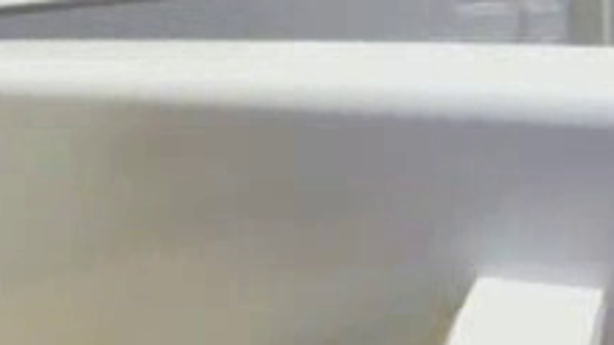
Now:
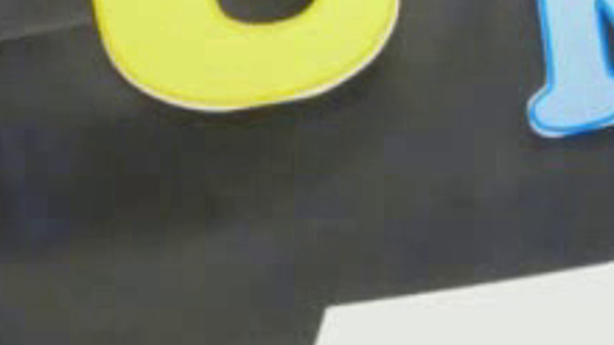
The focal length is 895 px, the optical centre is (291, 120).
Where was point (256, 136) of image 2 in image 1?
out of view
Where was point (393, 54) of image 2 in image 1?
out of view
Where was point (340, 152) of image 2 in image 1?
out of view
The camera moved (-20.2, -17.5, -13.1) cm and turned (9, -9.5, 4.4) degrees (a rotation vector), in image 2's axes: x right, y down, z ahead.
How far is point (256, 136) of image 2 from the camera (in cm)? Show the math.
Match in image 1: out of view, so can't triangulate
Depth by eye ≈ 88.1 cm
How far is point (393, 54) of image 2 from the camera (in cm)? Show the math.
Match in image 1: out of view, so can't triangulate
Depth by eye ≈ 89.5 cm
